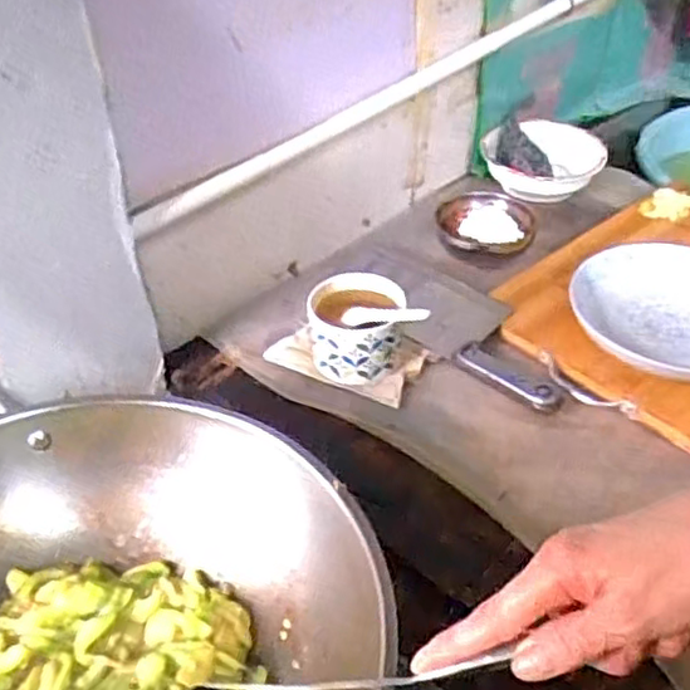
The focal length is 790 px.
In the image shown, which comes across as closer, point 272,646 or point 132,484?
point 272,646

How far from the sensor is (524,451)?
67.1cm

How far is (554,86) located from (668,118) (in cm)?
30.0

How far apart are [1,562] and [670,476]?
50.6 cm

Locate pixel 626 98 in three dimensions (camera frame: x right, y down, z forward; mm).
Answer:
(428, -374, 1186)

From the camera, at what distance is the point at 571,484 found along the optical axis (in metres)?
0.64

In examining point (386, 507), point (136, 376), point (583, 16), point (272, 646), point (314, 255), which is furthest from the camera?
point (583, 16)

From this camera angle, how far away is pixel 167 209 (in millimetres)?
705

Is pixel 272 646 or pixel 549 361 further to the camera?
pixel 549 361

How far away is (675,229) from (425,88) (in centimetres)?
33.0

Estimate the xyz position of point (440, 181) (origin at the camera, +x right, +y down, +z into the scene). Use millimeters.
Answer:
(126, -216, 1037)

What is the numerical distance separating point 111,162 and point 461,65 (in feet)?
1.46

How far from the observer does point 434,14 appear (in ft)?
2.80

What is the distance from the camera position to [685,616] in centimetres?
31.9

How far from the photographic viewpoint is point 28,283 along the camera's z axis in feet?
2.01

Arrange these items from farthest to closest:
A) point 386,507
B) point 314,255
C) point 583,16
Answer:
point 583,16 > point 314,255 > point 386,507

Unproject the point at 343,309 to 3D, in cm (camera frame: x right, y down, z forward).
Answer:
(-0.1, -3.3, 74.4)

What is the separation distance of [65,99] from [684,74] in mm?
1041

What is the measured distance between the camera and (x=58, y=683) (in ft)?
1.57

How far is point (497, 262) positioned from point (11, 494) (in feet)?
1.75

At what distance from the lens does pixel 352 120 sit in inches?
32.39

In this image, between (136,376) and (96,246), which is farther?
(136,376)

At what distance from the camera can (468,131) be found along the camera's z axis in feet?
3.28
